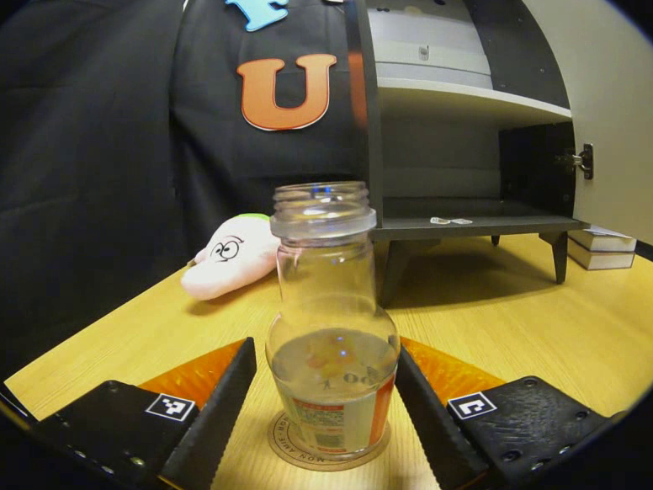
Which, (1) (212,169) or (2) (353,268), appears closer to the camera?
(2) (353,268)

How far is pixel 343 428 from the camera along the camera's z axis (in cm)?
11.0

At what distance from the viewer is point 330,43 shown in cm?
59.3

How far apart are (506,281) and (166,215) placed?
877 millimetres

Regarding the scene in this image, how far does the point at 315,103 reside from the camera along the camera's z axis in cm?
64.4

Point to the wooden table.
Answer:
(548, 332)

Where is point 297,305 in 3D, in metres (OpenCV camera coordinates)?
(-0.012, 0.028, 0.107)

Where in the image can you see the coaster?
[289, 450]

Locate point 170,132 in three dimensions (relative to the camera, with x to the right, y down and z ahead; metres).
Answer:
(-0.491, -0.388, 0.670)

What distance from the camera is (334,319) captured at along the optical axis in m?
0.105

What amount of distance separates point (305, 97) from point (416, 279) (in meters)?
0.608

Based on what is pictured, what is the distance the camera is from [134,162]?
1.890ft

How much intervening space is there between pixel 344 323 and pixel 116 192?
2.426ft

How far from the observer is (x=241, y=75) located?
0.634 meters

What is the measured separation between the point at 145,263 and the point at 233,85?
2.171 ft

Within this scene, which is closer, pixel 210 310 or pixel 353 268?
pixel 353 268

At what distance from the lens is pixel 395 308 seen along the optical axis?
360mm

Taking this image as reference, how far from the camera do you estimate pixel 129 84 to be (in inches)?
18.57
